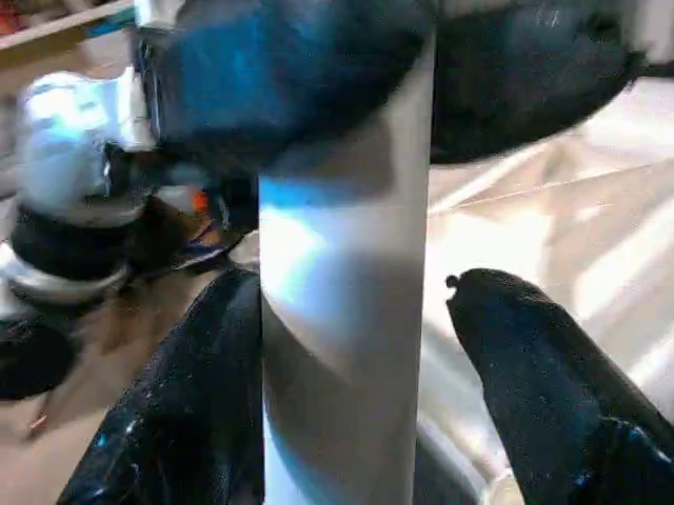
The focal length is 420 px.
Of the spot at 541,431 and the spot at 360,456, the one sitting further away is the spot at 360,456.
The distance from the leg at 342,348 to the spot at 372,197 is 0.03 m.
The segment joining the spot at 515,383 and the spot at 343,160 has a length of 0.05 m.
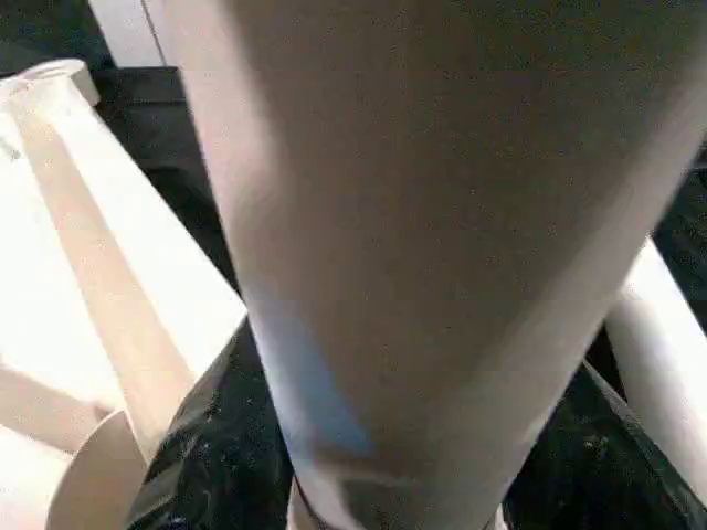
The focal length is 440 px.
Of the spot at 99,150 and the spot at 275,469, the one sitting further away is the spot at 99,150.
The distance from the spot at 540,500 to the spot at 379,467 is 0.03 m.
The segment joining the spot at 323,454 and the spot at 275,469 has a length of 0.01 m.
